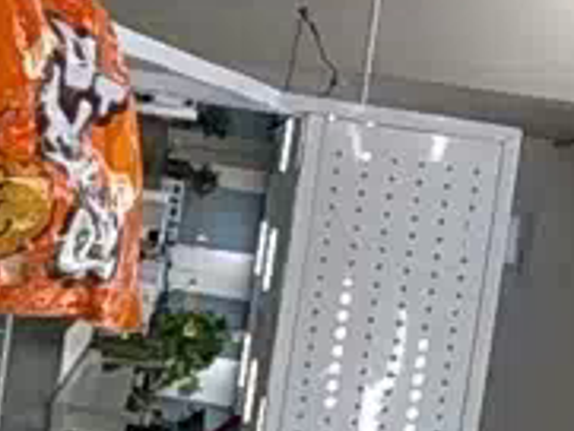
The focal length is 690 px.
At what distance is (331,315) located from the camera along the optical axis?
638mm

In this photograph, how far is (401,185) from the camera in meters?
0.638

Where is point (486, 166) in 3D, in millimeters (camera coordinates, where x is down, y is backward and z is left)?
(-45, -647, -175)

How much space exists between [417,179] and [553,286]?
2631 mm

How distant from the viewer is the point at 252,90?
571mm

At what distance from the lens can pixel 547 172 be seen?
3.233m

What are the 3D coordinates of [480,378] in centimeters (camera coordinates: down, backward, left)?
(14.7, -66.0, -17.0)

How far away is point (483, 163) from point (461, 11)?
71.78 inches

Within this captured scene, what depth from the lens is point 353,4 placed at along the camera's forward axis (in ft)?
7.509

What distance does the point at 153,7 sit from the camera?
221.9 cm

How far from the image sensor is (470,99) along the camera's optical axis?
8.047 ft

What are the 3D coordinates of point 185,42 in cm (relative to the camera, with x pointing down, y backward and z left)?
(-57.6, -224.2, 34.1)

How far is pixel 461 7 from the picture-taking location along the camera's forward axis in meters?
2.317

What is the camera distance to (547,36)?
7.700 feet

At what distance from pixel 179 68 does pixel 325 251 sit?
9.18 inches
